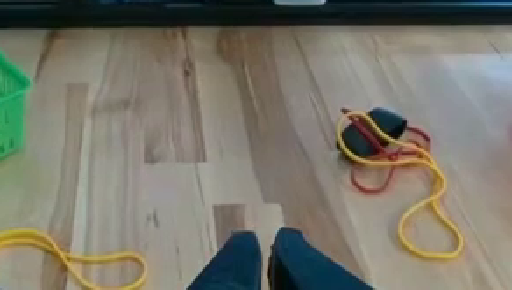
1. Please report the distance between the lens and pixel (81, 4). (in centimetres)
About 50 cm
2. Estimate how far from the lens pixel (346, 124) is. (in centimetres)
About 44 cm
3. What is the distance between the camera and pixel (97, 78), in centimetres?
About 46 cm
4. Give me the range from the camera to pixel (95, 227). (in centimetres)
About 34 cm
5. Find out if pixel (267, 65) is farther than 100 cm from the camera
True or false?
False
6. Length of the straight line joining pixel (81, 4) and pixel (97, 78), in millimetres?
About 86 mm
